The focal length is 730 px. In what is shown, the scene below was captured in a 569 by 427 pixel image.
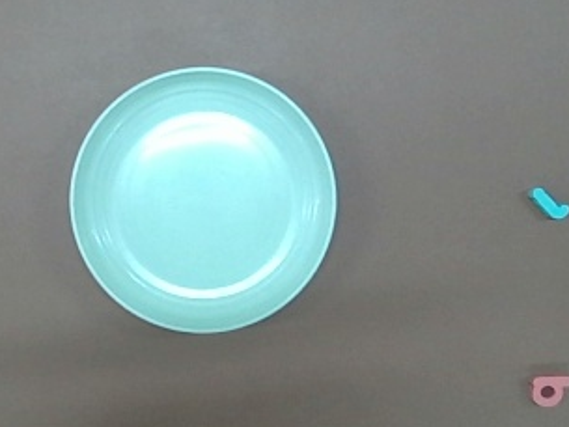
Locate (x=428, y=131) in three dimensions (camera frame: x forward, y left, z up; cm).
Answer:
(57.4, -10.9, 6.3)

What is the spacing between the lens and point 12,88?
0.534 metres

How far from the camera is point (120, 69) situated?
0.543 meters

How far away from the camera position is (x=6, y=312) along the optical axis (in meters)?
0.545

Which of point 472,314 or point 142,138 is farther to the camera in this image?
point 472,314

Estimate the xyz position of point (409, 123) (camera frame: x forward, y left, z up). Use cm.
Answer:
(57.2, -9.4, 6.9)

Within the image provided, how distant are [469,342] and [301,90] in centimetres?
23.9

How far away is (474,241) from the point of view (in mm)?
585

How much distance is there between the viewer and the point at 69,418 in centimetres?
55.6

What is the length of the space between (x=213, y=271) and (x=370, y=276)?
0.404 feet

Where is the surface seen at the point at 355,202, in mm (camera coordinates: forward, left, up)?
(571, -53, 8)

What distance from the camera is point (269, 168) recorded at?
1.826 feet

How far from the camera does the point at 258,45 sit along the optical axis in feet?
1.819

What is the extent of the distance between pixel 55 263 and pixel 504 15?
39.4 cm

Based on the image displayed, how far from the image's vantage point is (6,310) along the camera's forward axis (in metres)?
0.545

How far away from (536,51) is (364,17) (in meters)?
0.135

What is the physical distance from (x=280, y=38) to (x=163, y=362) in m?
0.267

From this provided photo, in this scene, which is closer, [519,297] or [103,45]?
[103,45]

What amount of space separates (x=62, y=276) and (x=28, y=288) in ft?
0.092

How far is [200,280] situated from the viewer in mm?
554
